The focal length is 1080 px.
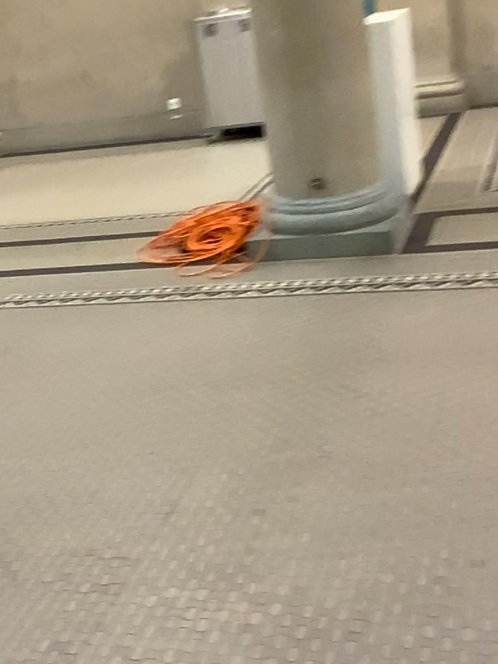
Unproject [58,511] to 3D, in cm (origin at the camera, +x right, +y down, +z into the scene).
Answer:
(-56, 53, 318)

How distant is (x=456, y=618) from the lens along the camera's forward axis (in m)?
2.45

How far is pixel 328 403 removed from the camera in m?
3.64

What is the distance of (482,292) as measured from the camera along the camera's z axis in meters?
4.46

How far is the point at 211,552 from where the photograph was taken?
2856mm

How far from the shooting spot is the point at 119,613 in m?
2.63

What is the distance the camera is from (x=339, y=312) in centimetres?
446

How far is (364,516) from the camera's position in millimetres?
2931

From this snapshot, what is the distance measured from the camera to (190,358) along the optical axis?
4.22m

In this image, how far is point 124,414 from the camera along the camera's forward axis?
3.80 m
